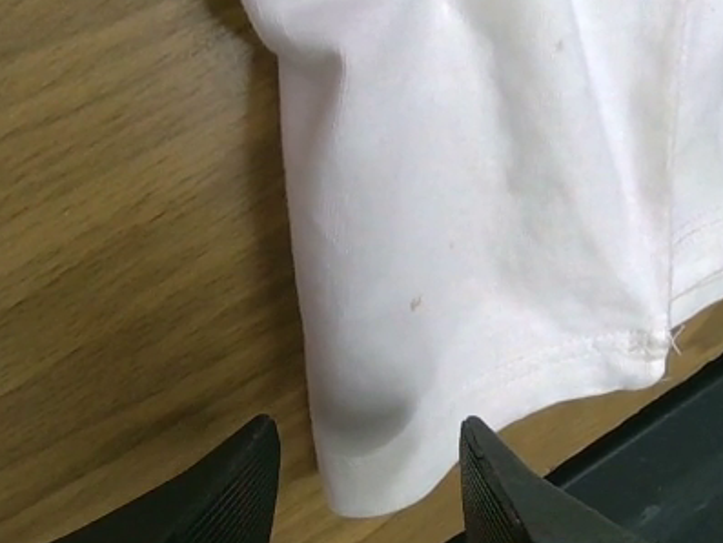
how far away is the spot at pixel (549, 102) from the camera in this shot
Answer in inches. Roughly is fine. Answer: 6
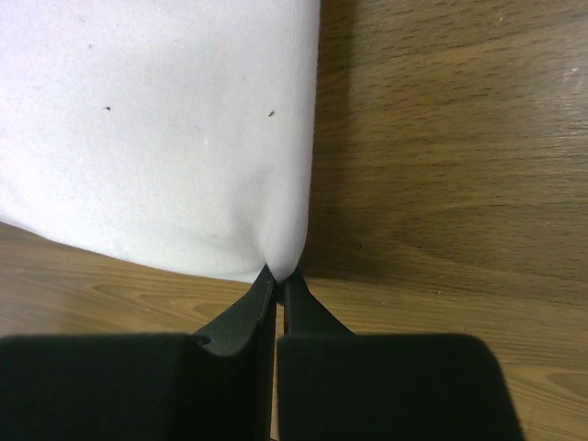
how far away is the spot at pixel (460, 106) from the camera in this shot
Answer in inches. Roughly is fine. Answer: 3
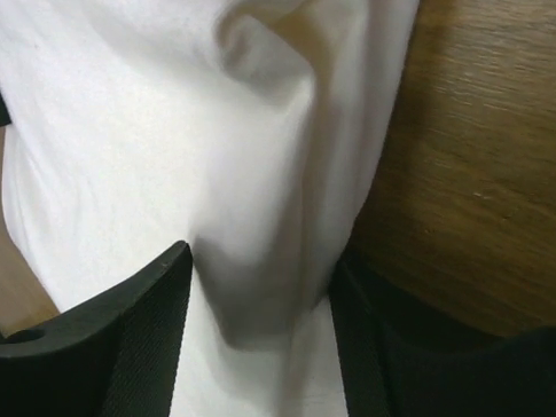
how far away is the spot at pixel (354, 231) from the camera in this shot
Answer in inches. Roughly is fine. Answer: 6
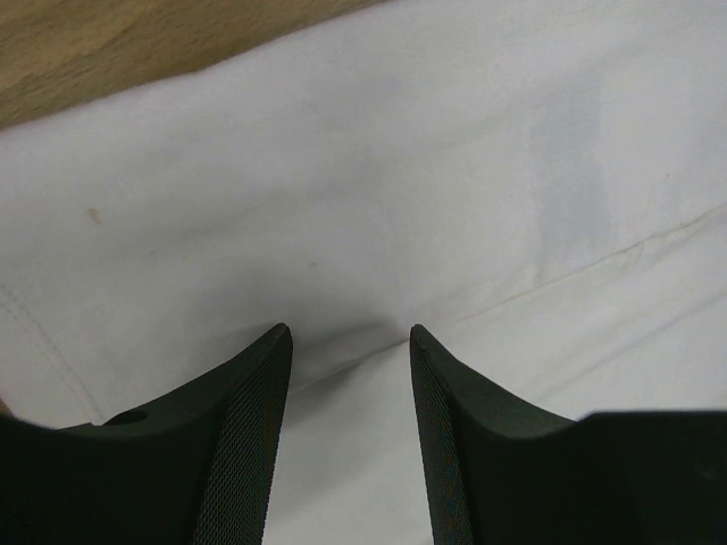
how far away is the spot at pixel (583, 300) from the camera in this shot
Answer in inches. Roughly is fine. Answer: 7
